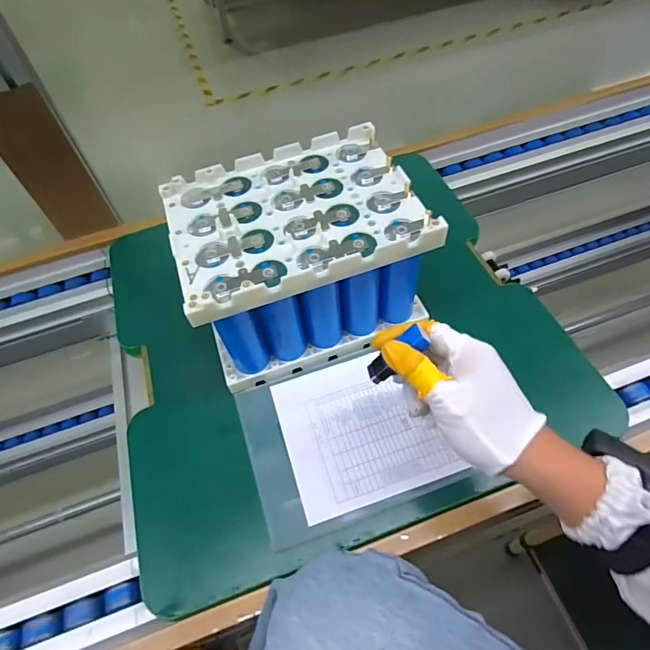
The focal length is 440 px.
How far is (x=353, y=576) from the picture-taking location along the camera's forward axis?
27.7 centimetres

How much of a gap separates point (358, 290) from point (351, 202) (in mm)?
87

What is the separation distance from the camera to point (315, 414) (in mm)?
471

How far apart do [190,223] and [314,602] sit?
339 mm

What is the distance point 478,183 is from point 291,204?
49.4cm

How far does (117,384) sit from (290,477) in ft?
1.183

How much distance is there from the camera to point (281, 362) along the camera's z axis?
19.06 inches

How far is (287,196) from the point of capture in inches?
17.45

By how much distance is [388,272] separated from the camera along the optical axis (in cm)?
43.8

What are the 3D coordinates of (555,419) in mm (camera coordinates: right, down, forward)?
(254, 105, 486)

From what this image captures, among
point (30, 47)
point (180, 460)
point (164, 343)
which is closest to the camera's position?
point (180, 460)

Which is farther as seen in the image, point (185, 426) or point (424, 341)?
point (185, 426)

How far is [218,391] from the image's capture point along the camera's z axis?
0.492 m

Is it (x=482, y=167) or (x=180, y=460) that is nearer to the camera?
(x=180, y=460)

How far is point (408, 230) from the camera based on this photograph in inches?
15.90

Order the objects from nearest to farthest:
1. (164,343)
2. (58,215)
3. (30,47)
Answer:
(164,343) → (58,215) → (30,47)

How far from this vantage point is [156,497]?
0.434 metres

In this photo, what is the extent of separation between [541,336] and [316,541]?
1.111 ft

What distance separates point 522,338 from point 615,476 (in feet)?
0.852

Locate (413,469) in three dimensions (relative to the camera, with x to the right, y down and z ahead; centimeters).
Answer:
(8.7, 14.1, 43.2)

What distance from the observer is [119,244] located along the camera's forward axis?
0.635m

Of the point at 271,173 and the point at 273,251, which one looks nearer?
the point at 273,251

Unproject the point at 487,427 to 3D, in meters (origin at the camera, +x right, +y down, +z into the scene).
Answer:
(0.111, 0.070, 0.301)
